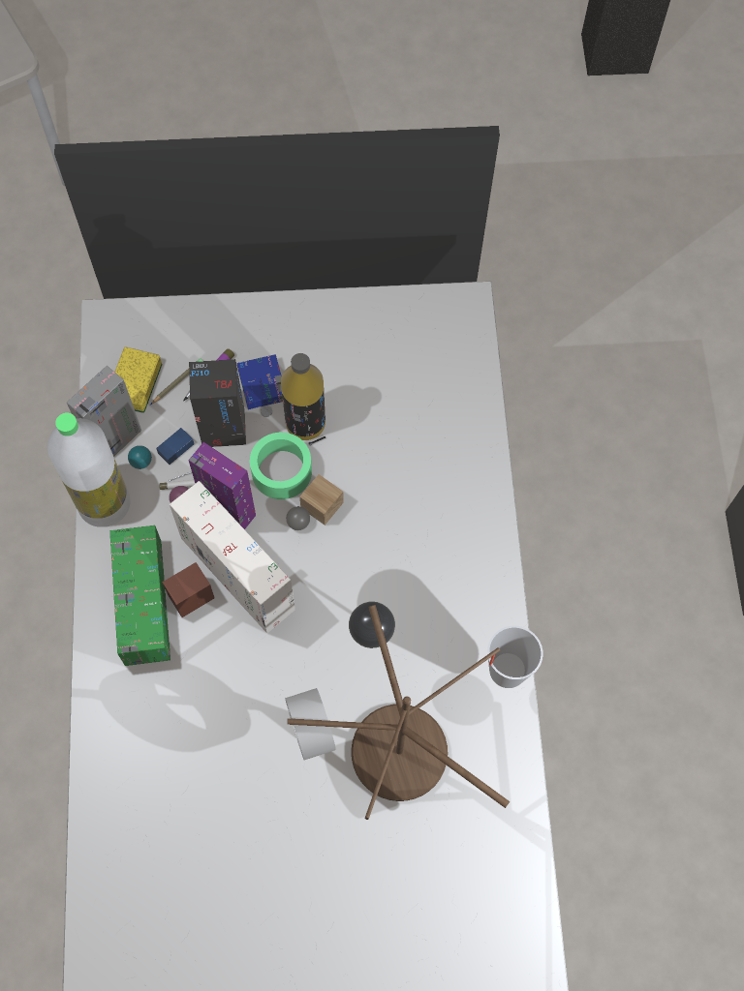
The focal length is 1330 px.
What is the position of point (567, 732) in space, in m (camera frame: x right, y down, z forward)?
(0.440, 0.534, 2.993)

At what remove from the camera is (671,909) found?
285.0 cm

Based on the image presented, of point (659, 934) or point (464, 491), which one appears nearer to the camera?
point (464, 491)

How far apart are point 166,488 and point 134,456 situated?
75mm

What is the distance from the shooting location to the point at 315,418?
2193mm

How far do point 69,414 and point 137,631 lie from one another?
35.8 cm

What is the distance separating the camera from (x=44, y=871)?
2.866 metres

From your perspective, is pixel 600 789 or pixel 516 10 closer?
pixel 600 789

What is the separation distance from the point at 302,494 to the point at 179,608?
0.272 m

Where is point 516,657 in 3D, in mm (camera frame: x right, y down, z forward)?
(219, 246, 2012)

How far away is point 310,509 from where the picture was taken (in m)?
2.181

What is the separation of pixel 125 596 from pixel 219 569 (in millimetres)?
152

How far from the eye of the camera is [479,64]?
12.156ft

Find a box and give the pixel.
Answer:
(224,482)

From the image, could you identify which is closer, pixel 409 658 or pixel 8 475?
pixel 409 658

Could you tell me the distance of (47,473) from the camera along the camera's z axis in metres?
3.220

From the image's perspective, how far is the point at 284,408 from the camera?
219.6cm

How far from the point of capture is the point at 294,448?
7.301 ft
